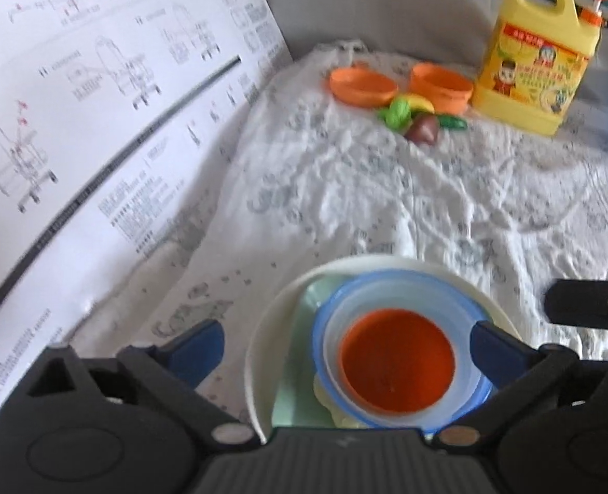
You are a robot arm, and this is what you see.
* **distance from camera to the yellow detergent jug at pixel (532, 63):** 41 centimeters
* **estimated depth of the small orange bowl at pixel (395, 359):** 20 centimeters
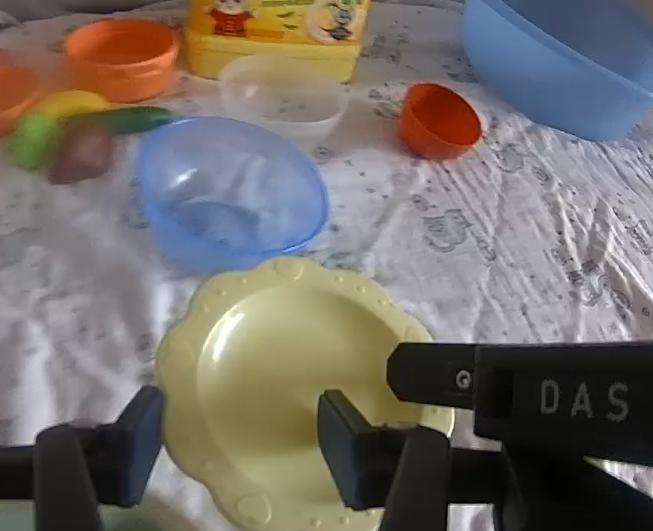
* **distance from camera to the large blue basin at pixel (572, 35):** 58 centimeters
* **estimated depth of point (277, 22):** 41 centimeters
